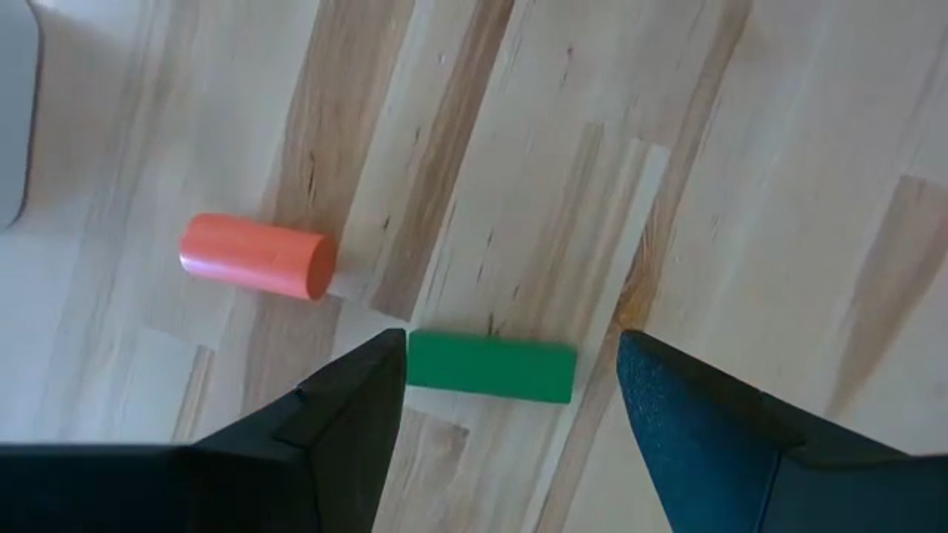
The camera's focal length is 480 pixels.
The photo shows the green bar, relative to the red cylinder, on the right.
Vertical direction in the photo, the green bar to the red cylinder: up.
